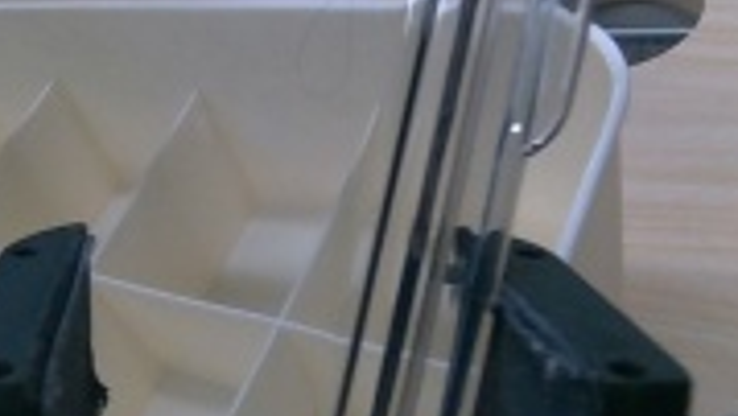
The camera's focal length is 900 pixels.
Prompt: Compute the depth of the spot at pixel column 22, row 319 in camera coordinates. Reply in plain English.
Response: From the viewpoint of this photo, the spot at pixel column 22, row 319 is 0.079 meters away.

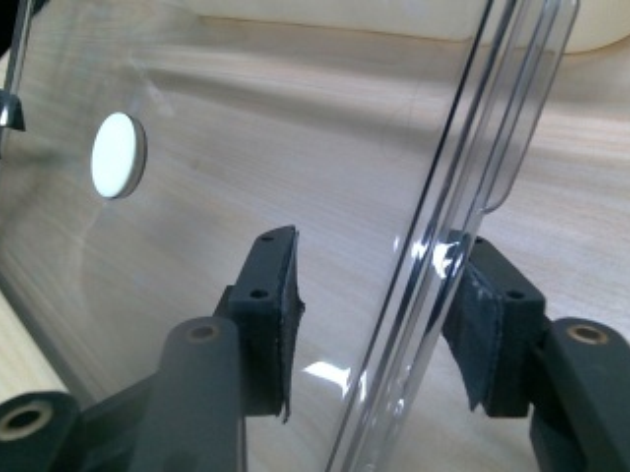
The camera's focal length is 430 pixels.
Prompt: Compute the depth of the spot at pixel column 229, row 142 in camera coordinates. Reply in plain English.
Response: From the viewpoint of this photo, the spot at pixel column 229, row 142 is 0.222 meters away.

